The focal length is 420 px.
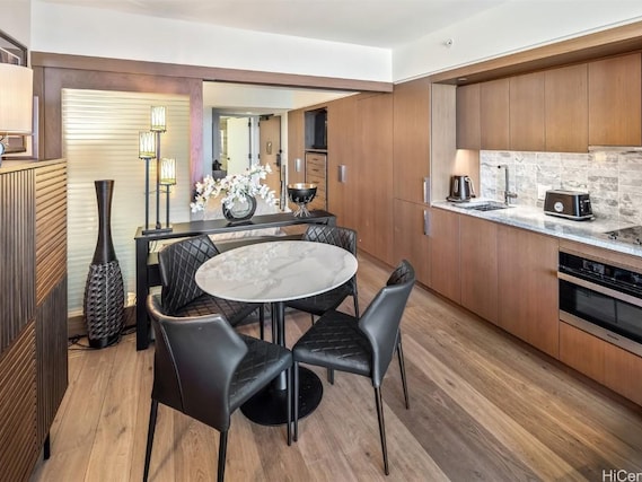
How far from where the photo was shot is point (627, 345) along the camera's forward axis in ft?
7.31

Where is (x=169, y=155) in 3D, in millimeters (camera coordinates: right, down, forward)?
(-1267, -721, 3571)

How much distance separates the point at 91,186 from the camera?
3.33 m

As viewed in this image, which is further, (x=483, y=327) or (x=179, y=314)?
(x=483, y=327)

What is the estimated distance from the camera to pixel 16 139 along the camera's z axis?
2503 mm

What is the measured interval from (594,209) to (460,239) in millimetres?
1006

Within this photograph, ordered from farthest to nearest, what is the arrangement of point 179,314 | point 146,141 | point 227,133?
point 227,133 → point 146,141 → point 179,314

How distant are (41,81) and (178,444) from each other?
2725 mm

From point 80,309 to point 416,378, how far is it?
8.68 feet

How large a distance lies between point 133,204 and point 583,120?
11.2 feet

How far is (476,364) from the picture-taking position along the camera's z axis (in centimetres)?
282

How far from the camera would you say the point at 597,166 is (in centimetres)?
302

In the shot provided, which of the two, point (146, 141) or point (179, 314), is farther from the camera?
point (146, 141)

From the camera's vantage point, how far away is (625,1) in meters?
2.19

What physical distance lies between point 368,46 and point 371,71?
0.23m

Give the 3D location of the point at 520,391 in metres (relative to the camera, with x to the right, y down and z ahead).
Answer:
(1.21, 0.90, 2.50)

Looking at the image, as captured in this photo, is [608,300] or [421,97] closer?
[608,300]

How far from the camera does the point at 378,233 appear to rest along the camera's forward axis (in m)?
5.06

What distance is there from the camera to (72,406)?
242 centimetres

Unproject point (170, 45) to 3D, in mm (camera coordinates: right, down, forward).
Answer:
(-1197, -1562, 3399)

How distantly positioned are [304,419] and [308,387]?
0.26m

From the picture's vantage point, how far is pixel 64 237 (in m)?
2.14

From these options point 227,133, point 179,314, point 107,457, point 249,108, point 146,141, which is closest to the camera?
point 107,457
